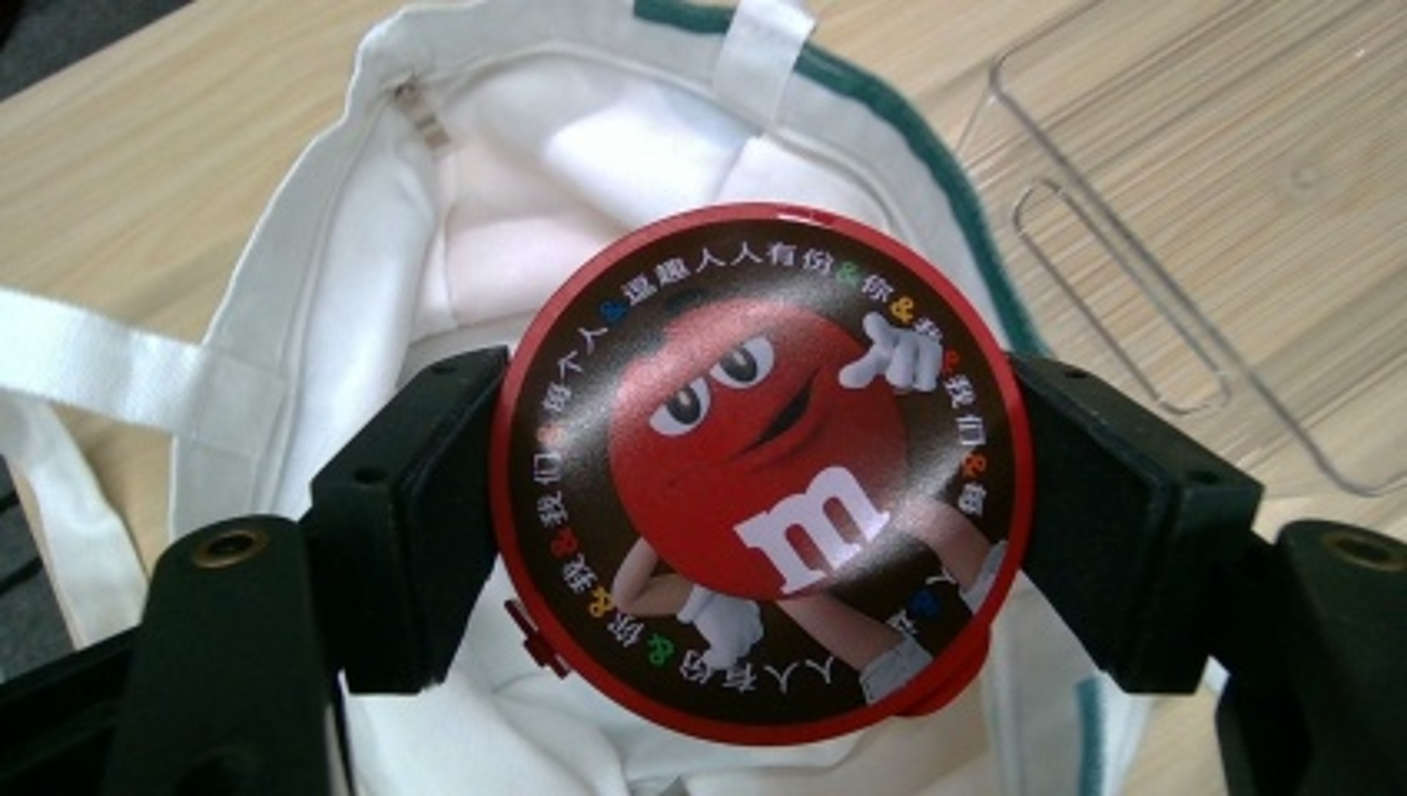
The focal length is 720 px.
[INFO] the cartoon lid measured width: 7 cm.
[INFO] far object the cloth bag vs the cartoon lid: The cloth bag.
